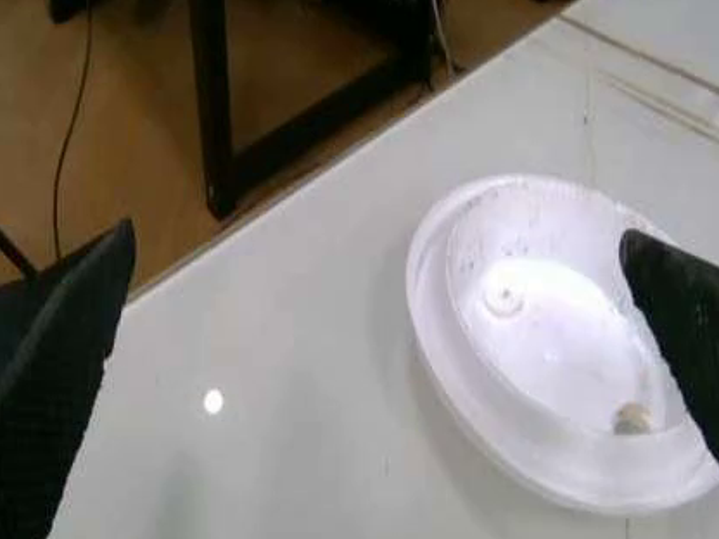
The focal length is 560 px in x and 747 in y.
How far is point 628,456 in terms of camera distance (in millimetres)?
148

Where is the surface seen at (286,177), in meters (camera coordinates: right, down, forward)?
(-0.181, -0.170, 1.359)

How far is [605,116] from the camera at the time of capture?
0.805 feet

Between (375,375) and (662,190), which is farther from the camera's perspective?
(662,190)

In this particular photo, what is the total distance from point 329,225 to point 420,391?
58 millimetres

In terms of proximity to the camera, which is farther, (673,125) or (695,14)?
(695,14)

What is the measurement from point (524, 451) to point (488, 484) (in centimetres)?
1.1

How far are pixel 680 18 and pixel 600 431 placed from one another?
9.04 inches

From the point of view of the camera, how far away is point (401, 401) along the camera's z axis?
0.160 metres

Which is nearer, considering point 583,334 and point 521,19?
point 583,334

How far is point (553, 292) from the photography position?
0.587 feet

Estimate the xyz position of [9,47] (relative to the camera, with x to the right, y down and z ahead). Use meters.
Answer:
(-1.045, -0.497, 1.569)

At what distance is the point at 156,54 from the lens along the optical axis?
64.17 inches

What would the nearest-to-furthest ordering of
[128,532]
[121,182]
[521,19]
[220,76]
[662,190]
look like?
[128,532], [662,190], [220,76], [121,182], [521,19]

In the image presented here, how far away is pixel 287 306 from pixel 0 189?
1385 mm

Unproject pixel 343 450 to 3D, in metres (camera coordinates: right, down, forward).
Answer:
(-0.005, 0.036, 0.150)

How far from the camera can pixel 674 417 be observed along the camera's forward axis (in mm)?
162

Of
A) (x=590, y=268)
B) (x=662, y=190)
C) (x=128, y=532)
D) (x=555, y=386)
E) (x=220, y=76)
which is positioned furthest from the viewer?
(x=220, y=76)

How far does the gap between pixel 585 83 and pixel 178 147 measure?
1300mm

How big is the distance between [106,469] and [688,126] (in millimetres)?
245

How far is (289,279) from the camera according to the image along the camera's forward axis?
0.181 metres

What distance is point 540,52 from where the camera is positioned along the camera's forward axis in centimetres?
27.2

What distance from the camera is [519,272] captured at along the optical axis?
18.1cm
